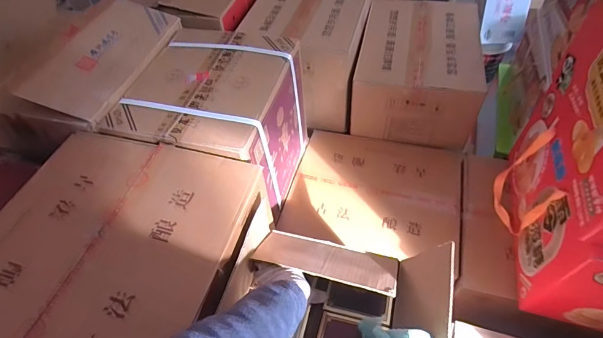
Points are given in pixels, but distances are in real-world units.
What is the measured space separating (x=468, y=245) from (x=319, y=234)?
0.334m

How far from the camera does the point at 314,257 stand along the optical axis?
56.8cm

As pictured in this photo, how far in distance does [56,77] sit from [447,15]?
40.85 inches

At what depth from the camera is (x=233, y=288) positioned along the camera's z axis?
19.05 inches

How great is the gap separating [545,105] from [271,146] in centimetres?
58.9

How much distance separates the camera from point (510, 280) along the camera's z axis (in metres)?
0.774

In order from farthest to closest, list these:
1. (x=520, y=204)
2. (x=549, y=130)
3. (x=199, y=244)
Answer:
1. (x=520, y=204)
2. (x=549, y=130)
3. (x=199, y=244)

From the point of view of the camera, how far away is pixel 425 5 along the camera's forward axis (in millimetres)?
1126

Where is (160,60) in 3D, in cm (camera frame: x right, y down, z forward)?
(-31.1, -24.0, 78.2)

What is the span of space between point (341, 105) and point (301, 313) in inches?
26.64

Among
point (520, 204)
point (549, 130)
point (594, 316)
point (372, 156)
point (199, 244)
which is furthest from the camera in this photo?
point (372, 156)

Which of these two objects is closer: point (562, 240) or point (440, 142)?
point (562, 240)

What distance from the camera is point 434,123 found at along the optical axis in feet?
3.105

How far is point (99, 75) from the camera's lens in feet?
2.378

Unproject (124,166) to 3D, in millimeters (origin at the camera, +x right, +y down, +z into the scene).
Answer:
(-294, -4, 589)

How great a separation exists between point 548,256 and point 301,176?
0.554 m

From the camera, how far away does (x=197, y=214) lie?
0.531 m

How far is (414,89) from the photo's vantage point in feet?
2.950

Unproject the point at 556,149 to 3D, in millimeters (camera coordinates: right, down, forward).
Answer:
(478, -37, 677)

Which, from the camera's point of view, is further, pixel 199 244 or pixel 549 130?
pixel 549 130

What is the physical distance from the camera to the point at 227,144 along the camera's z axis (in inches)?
23.86

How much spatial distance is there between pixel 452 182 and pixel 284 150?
441 millimetres

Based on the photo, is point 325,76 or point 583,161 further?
point 325,76
